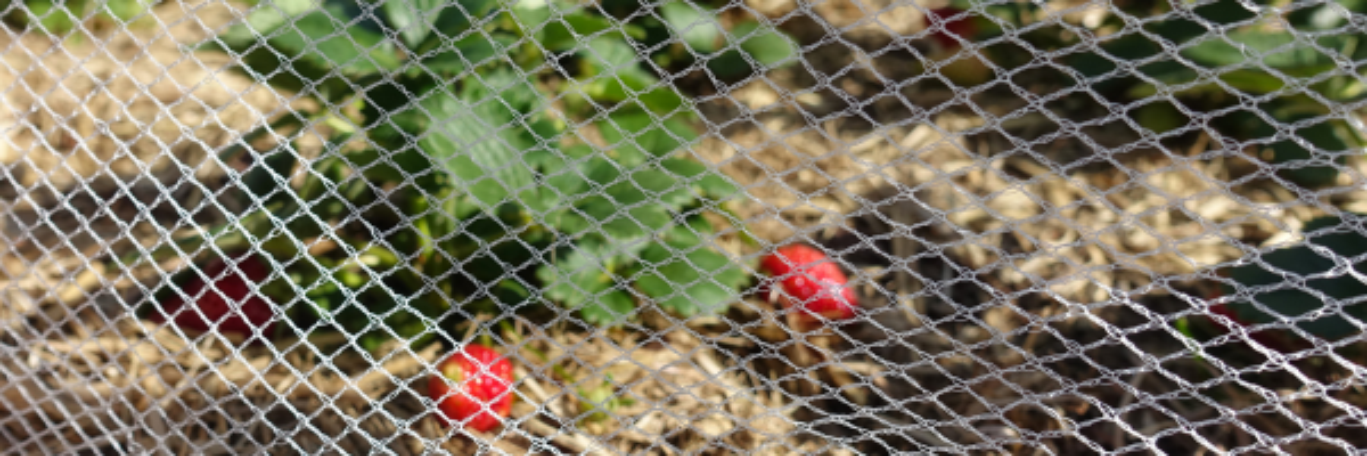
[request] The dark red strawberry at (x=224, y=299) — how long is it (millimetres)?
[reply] 43 mm
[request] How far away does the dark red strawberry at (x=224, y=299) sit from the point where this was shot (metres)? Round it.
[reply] 0.46 m
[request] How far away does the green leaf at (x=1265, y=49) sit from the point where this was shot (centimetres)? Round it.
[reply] 45 cm
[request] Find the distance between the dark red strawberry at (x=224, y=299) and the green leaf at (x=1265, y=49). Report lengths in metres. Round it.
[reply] 0.35 m
